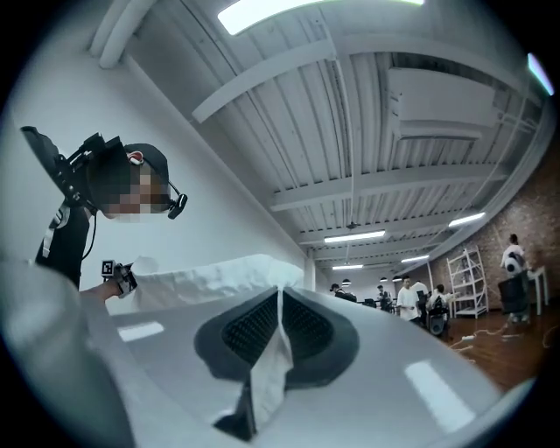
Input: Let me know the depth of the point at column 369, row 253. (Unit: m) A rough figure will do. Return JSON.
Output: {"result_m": 4.10}
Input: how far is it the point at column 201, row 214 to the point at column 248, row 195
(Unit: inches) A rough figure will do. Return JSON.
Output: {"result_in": 32}
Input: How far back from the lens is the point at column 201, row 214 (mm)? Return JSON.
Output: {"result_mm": 1258}
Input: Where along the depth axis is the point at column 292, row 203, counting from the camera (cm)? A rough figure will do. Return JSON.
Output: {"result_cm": 216}
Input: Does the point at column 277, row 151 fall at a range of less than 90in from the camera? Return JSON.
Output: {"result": true}
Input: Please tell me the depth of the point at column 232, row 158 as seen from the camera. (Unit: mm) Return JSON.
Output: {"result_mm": 1549}
